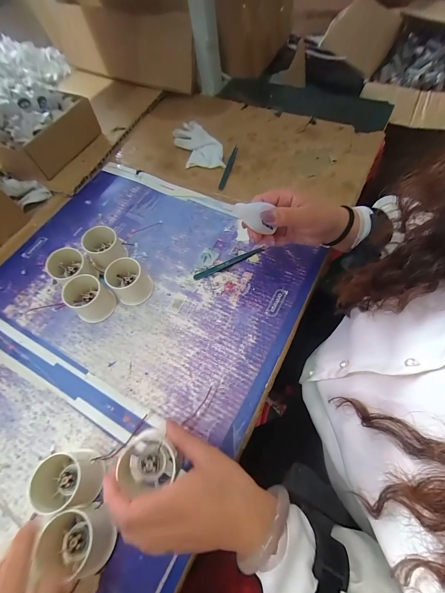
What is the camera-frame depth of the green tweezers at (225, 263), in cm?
41.5
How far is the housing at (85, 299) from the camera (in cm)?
37.9
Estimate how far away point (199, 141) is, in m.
0.520
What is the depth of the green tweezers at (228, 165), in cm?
51.6
